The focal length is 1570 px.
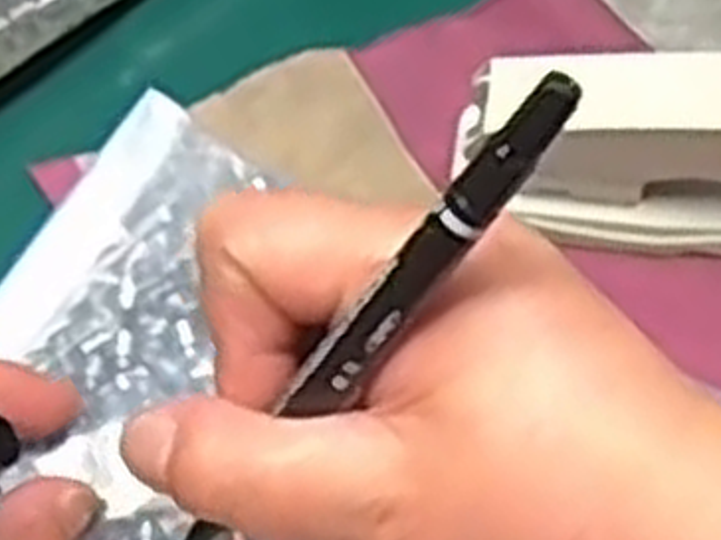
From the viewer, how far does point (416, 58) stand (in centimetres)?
42.5

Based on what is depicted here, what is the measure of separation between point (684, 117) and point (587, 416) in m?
0.124

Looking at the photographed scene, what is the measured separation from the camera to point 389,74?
16.66 inches

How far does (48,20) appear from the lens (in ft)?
1.359

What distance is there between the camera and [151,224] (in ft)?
1.252

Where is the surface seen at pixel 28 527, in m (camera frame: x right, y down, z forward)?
(-0.066, 0.051, 0.308)

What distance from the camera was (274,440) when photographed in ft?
0.898

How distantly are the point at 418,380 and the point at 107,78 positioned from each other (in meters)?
0.207

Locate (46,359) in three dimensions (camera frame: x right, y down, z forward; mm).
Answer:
(-70, 20, 348)

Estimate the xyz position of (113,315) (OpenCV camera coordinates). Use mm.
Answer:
(-56, 10, 354)

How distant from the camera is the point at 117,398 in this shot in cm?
34.0

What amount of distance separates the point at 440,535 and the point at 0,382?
0.106 m

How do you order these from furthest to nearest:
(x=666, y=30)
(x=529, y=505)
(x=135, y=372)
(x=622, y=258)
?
(x=666, y=30)
(x=622, y=258)
(x=135, y=372)
(x=529, y=505)

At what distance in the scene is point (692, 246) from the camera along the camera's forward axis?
0.392 meters

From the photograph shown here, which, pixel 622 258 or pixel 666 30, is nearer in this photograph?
pixel 622 258

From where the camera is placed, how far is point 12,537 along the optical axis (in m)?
0.304

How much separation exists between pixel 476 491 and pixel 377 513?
1.8cm

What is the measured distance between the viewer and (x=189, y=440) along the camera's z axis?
0.276 metres

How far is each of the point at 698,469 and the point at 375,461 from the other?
5.5 cm

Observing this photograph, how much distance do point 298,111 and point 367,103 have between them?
1.8 centimetres

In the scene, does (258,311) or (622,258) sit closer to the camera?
(258,311)

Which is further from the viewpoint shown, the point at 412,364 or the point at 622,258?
the point at 622,258

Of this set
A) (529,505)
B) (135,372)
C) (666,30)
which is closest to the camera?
(529,505)
